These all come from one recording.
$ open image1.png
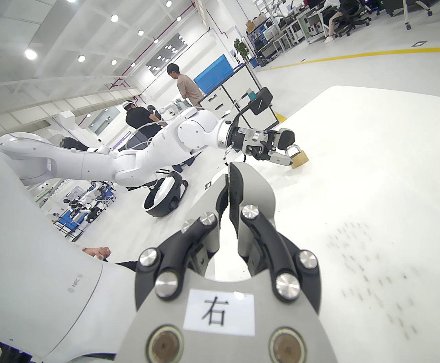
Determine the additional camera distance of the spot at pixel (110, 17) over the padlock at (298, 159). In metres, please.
3.08 m, approximately.
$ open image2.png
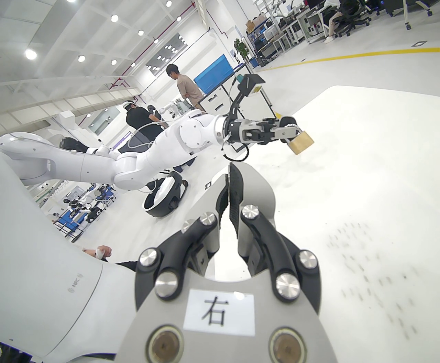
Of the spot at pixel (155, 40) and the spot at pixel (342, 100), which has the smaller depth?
The spot at pixel (342, 100) is closer.
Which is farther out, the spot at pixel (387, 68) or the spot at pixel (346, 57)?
The spot at pixel (346, 57) is deeper.
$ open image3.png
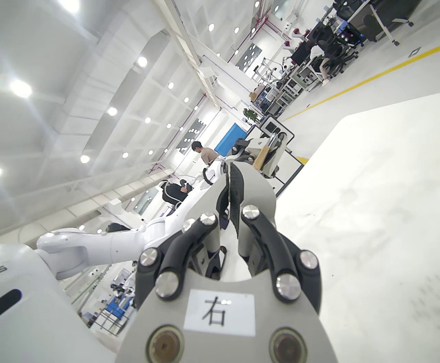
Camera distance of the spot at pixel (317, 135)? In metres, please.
It's roughly 2.54 m from the lens.
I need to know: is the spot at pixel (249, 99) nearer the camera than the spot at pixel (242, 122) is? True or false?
true
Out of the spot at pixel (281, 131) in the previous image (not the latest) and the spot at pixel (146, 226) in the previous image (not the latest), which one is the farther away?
Probably the spot at pixel (146, 226) in the previous image (not the latest).
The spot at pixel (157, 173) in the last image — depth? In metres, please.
It's about 6.58 m away.
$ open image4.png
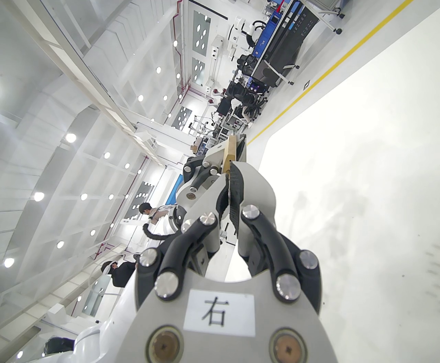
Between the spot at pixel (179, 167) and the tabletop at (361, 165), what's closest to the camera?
The tabletop at (361, 165) is nearer.
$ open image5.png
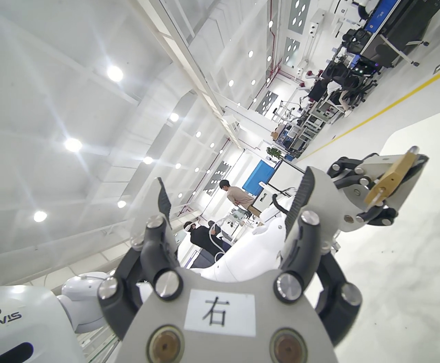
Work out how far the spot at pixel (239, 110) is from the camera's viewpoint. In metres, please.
Roughly 5.55 m.
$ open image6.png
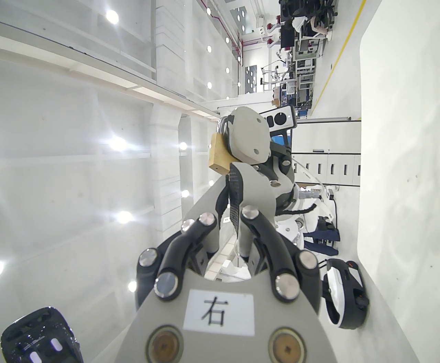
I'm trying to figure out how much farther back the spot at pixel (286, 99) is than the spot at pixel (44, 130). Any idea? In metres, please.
My estimate is 3.01 m.
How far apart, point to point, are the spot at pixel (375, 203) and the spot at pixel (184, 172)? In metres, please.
Roughly 4.83 m in a straight line.
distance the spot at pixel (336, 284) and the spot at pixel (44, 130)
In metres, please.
Roughly 5.24 m.
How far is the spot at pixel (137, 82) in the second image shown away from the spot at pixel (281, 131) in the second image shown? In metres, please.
Around 7.21 m.
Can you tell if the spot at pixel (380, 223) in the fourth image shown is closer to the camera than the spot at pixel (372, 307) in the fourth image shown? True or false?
false
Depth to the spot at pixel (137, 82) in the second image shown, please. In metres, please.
Roughly 5.92 m from the viewpoint.
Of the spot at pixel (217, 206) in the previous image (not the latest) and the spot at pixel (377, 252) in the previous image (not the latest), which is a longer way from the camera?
The spot at pixel (217, 206) in the previous image (not the latest) is farther.
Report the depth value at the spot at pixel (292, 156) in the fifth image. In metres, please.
Around 6.07 m.
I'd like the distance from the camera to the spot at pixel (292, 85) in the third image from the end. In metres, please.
2.82 m or so.
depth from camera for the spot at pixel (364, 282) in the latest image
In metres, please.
That's 1.71 m.
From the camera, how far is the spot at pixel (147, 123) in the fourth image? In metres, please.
Estimated at 5.11 m.
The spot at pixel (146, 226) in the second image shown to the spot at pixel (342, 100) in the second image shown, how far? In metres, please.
It comes to 3.00 m.
